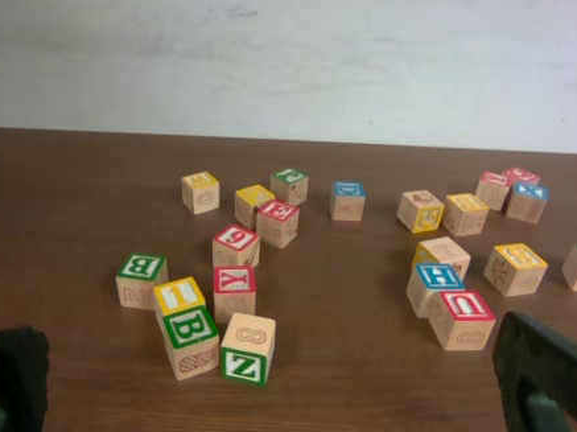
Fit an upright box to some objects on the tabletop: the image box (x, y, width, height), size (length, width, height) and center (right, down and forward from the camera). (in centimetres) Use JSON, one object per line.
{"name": "wooden alphabet block", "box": [222, 313, 54, 73], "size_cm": [3.1, 3.0, 3.2], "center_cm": [-2.5, 8.9, 28.7]}

